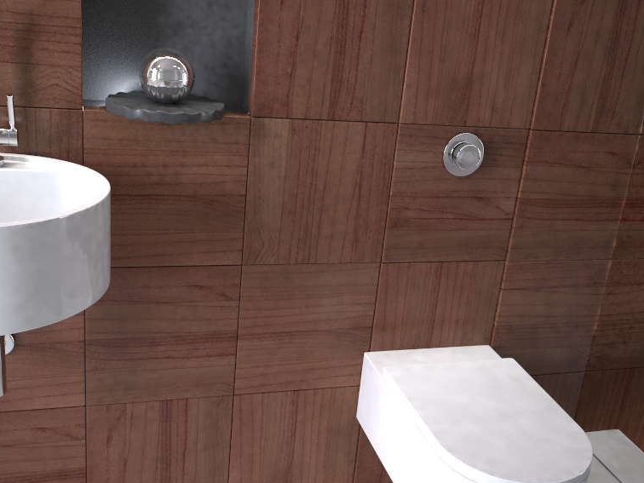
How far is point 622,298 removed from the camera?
183 cm

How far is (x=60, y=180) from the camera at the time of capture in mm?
1366

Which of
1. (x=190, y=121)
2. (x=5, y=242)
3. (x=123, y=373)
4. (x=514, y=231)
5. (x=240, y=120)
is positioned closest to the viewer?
(x=5, y=242)

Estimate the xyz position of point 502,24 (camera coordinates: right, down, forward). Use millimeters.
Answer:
(379, -457, 1573)

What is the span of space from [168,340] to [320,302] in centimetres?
34

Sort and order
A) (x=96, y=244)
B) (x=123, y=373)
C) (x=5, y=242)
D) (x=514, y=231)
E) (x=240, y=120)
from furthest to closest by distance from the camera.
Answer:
(x=514, y=231)
(x=123, y=373)
(x=240, y=120)
(x=96, y=244)
(x=5, y=242)

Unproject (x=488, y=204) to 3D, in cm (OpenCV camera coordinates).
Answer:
(38, -8, 172)

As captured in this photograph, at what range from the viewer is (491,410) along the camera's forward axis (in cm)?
153

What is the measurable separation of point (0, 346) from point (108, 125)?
0.44 meters

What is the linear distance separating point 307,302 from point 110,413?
485mm

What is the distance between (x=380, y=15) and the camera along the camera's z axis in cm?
150

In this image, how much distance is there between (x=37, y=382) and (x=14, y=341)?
11 cm

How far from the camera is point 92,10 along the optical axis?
4.80 feet

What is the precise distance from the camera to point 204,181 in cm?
152

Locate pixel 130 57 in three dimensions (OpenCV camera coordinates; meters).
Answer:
(-0.38, -0.37, 1.51)

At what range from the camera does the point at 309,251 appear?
64.7 inches

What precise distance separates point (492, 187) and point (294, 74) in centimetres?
53

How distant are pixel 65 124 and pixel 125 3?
27 centimetres

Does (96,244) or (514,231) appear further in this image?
(514,231)

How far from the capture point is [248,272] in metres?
1.62

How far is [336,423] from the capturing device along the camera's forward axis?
1.82 metres

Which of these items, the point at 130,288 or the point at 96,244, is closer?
the point at 96,244

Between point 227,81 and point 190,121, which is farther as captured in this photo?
point 227,81
